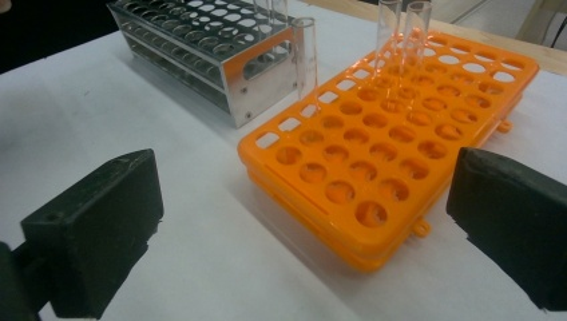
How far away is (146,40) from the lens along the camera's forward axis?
0.343 m

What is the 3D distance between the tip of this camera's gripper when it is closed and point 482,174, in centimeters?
5.8

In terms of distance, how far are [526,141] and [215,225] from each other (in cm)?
27.4

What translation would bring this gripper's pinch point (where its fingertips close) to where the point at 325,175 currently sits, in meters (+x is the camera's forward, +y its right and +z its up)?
(0.074, 0.018, -0.003)

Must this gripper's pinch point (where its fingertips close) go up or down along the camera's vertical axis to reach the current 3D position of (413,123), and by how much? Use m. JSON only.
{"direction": "up", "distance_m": 0.034}

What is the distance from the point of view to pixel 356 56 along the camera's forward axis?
0.367 m

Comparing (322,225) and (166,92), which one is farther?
(166,92)

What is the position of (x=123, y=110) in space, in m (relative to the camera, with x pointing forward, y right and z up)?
(0.334, -0.184, 0.058)

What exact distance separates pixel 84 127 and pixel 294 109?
0.802ft

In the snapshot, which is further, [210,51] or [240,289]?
[210,51]

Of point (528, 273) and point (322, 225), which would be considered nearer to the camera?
point (528, 273)

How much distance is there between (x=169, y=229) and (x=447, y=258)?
200mm

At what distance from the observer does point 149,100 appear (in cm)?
34.2

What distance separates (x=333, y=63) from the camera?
36.3 cm

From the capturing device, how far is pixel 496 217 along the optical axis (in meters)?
0.069

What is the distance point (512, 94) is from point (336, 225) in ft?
0.591

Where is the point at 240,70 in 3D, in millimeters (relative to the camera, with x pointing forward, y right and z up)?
(258, -38, 80)

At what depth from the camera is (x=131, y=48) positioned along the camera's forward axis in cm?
39.9

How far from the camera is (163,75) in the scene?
1.236 feet

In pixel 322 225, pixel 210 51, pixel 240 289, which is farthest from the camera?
pixel 210 51

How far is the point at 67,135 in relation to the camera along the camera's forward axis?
312 mm

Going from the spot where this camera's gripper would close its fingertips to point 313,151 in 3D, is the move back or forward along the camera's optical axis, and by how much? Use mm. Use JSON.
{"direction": "forward", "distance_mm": 86}

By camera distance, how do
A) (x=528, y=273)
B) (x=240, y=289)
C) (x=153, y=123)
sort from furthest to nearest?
(x=153, y=123)
(x=240, y=289)
(x=528, y=273)

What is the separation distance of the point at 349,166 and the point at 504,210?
4.83 inches

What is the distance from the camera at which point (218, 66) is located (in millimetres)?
247

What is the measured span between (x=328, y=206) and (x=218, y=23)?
0.227 meters

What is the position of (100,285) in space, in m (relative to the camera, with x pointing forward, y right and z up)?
(0.062, -0.039, -0.027)
